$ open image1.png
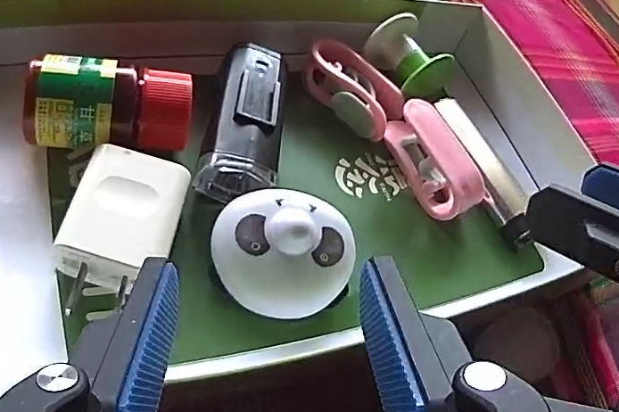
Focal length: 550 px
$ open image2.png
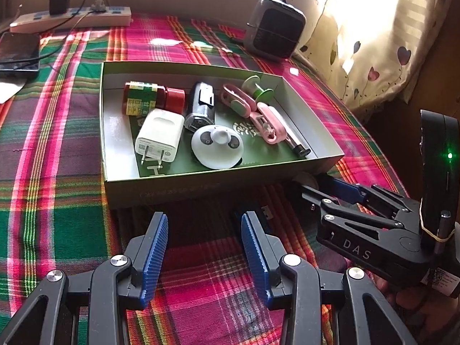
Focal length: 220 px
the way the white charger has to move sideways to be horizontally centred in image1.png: right.
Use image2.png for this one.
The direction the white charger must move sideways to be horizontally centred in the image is right.
